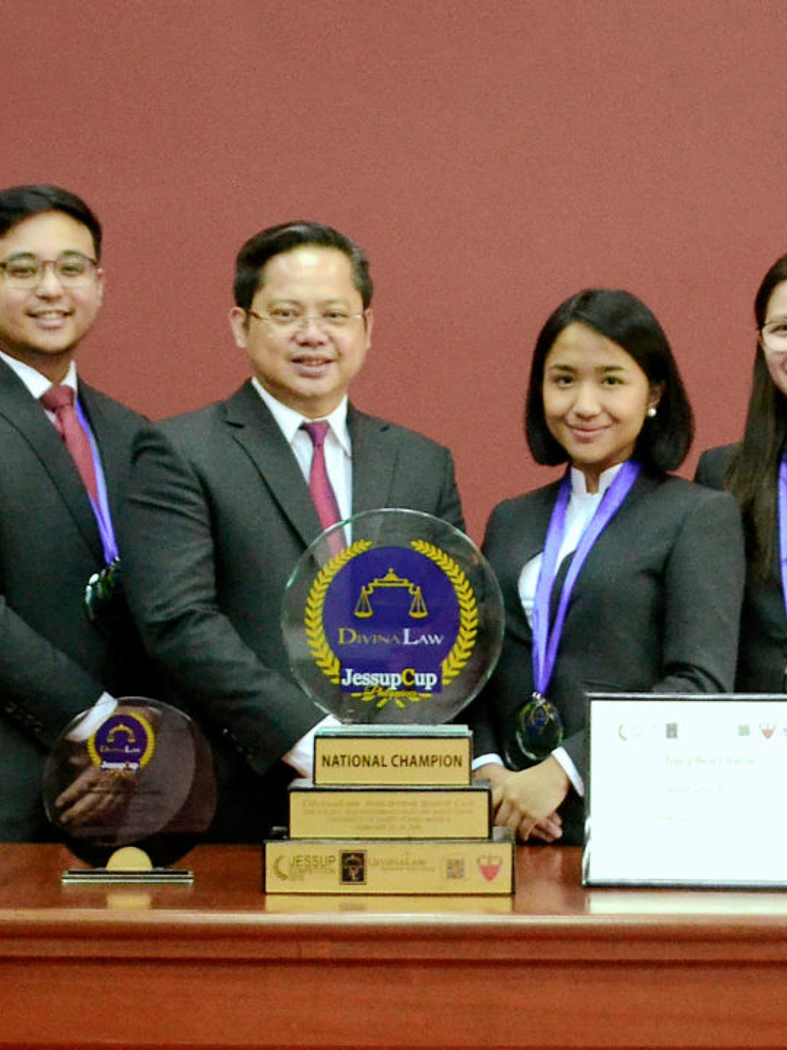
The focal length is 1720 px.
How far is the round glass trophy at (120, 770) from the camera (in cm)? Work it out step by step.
Edges: (45, 782), (217, 782)
Real span ≈ 18.2 cm
Span in pixels = 217 - 45 = 172 px
Distance = focal length * real span / span in pixels = 1720 * 18.2 / 172 = 182.0 cm
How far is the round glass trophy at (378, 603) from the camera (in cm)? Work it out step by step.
Edges: (280, 620), (503, 618)
Real span ≈ 24.2 cm
Span in pixels = sqrt((503 - 280)^2 + (620 - 618)^2) = 223 px
Distance = focal length * real span / span in pixels = 1720 * 24.2 / 223 = 186.7 cm
